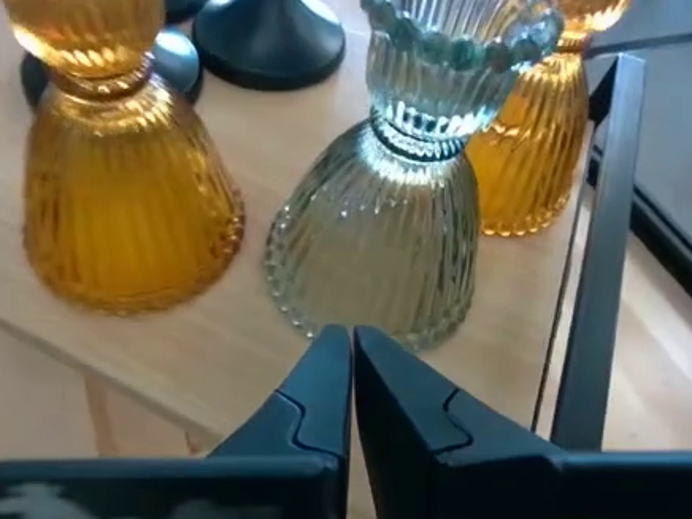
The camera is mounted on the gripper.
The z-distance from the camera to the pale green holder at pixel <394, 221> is 14 centimetres.
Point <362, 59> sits 24 centimetres from the camera.
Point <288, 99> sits 22 centimetres from the camera.
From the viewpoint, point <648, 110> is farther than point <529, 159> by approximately 189 centimetres.
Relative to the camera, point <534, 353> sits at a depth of 17 centimetres.
